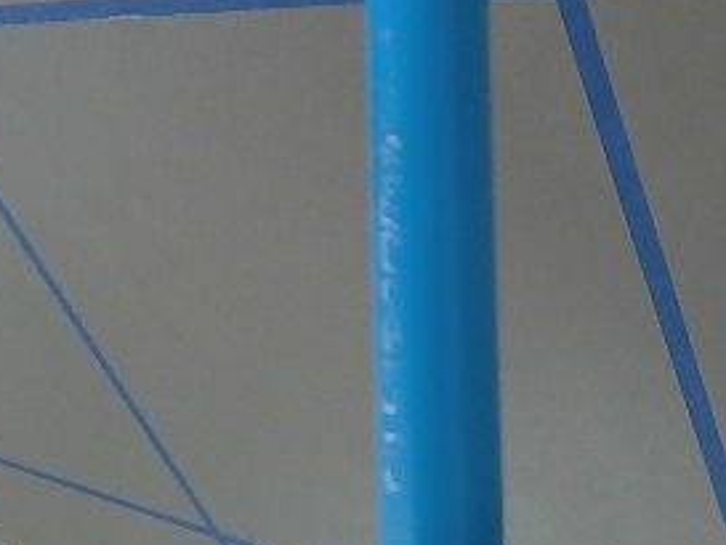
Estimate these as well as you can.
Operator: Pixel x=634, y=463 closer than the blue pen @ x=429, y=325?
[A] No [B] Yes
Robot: [A]
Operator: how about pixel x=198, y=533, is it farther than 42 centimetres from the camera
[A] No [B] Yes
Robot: [B]
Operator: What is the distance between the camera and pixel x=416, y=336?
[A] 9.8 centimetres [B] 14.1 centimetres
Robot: [B]
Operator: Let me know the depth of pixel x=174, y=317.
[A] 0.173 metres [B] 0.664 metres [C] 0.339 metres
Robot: [B]
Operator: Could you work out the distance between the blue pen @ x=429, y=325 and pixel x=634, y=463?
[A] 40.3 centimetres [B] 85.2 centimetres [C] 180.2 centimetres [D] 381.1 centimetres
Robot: [A]
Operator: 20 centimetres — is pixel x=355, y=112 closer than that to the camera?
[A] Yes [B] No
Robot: [B]
